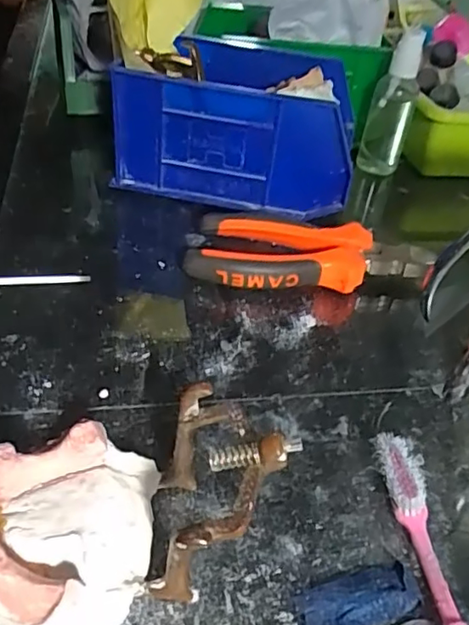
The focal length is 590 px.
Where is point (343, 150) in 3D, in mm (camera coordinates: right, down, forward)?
(71, -106, 385)

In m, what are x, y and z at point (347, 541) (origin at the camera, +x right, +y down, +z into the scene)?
(0.046, 0.094, 0.242)

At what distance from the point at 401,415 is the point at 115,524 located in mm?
152

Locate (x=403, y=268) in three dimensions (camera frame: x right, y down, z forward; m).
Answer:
(0.106, -0.028, 0.370)

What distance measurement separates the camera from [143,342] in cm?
31.5

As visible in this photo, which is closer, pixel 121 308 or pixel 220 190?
pixel 121 308

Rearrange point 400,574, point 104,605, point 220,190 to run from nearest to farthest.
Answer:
point 104,605
point 400,574
point 220,190

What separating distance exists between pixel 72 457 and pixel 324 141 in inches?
10.07

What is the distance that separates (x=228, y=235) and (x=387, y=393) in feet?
0.479

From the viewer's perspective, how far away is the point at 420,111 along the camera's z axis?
1.531 feet

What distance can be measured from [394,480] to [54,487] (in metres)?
0.138

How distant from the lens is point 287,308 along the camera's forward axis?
0.351m

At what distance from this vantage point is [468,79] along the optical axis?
482 millimetres

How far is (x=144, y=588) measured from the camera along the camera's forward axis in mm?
211

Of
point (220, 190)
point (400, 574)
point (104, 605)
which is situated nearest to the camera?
point (104, 605)

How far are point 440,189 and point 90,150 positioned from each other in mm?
303

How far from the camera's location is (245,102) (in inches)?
14.72

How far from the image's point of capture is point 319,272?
354 mm

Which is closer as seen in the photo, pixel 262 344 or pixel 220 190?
pixel 262 344

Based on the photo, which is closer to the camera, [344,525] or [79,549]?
[79,549]

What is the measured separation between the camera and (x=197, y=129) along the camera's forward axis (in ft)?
1.289

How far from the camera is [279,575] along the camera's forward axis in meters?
0.227

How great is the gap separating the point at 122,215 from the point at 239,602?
27.3 cm
